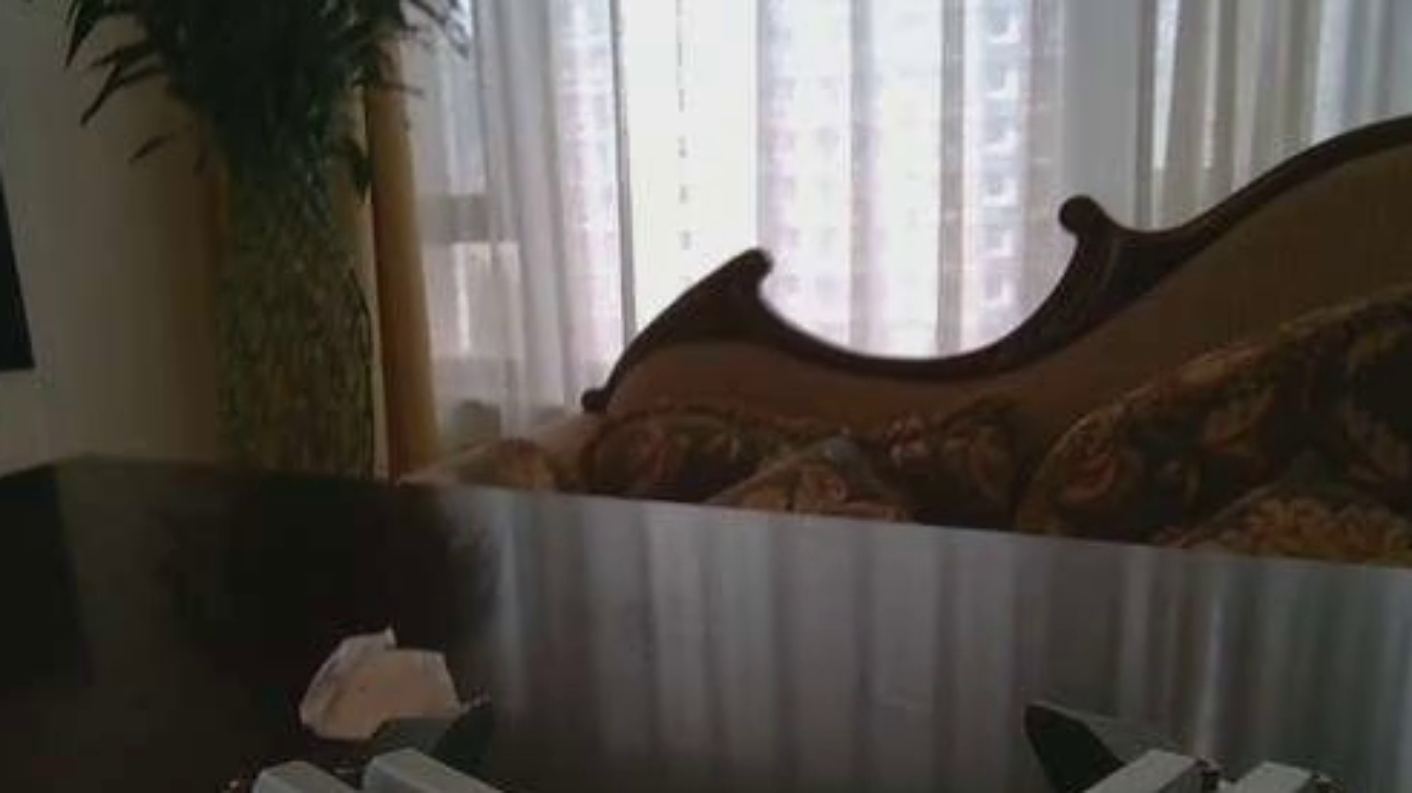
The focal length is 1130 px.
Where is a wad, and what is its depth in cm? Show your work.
Pixel: (375, 682)
Edge pixels: (301, 706), (448, 663)
Span in pixels = sqrt((448 - 301)^2 + (706 - 663)^2) = 153 px
True span ≈ 5.7 cm
Depth = focal length * true span / span in pixels = 1130 * 5.7 / 153 = 42.1 cm
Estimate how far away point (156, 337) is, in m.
2.85
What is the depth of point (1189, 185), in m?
2.20
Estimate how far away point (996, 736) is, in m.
0.41
